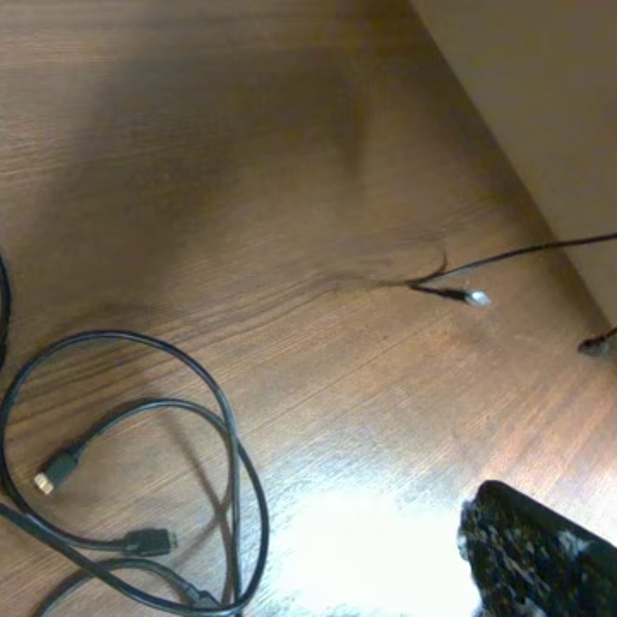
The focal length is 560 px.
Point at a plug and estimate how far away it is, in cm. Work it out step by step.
Location: (148, 542)
Endpoints: (124, 542), (175, 542)
Span in pixels = 175 - 124 = 51 px
Physical span: about 3.4 cm
Depth = focal length * physical span / span in pixels = 560 * 3.4 / 51 = 37.3 cm
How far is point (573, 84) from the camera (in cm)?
73.9
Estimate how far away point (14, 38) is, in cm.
45.6
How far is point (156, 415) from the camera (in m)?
0.397
